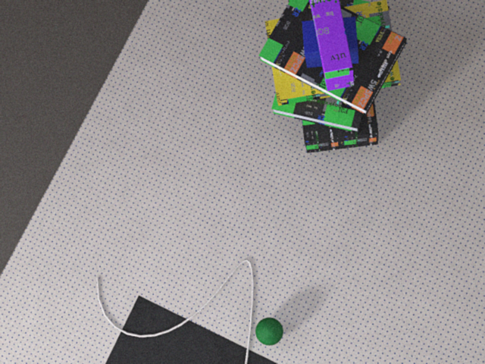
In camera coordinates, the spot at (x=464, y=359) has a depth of 156 cm.
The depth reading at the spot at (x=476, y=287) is 158 cm.
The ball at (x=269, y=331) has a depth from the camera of 156 cm.
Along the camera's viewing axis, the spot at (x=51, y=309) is 165 cm out.
